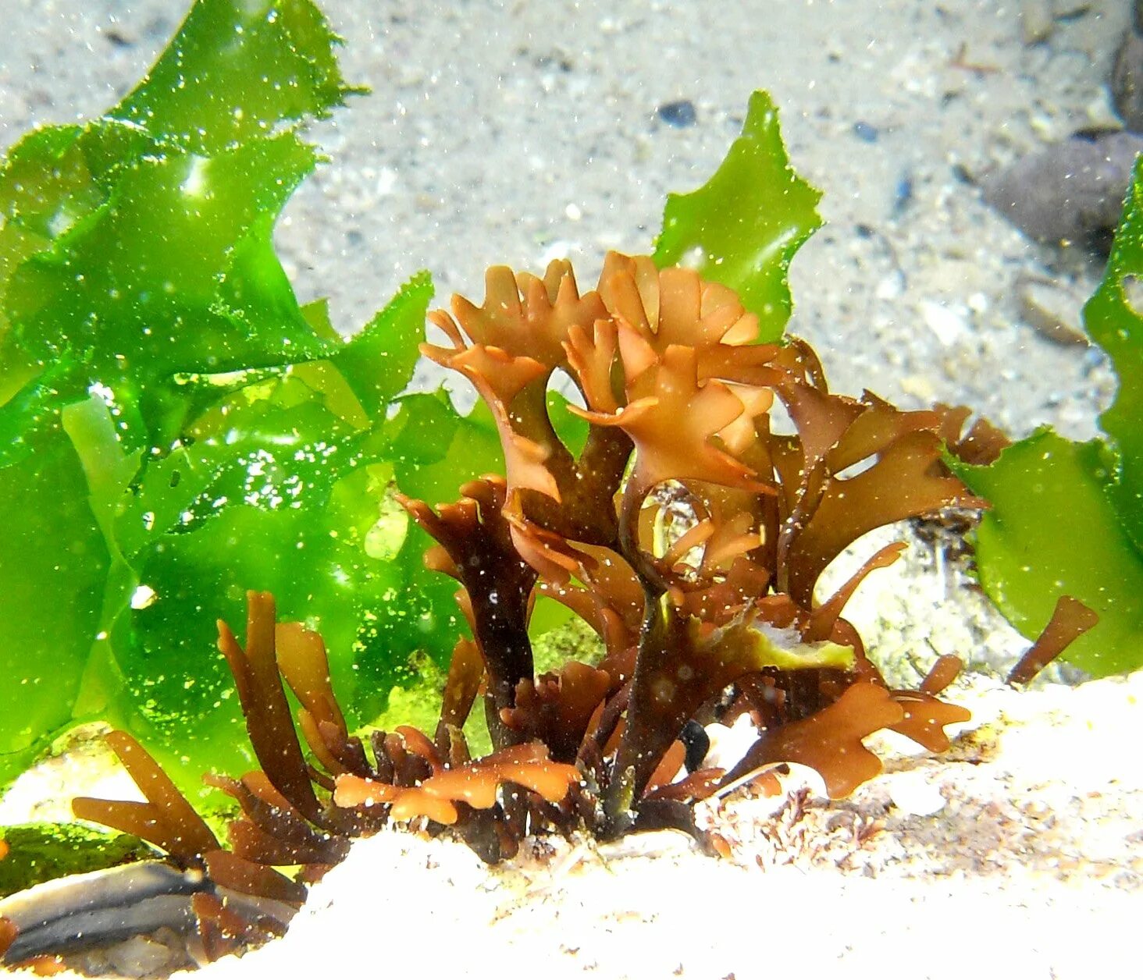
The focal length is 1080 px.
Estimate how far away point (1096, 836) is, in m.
0.130
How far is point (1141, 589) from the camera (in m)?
0.166
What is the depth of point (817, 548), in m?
0.141
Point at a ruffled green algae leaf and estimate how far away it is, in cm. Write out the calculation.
Location: (746, 219)
Endpoints: (760, 91), (760, 339)
Span in pixels = 339 - 91 = 248 px
True span ≈ 3.8 cm
Depth = focal length * true span / span in pixels = 1080 * 3.8 / 248 = 16.5 cm
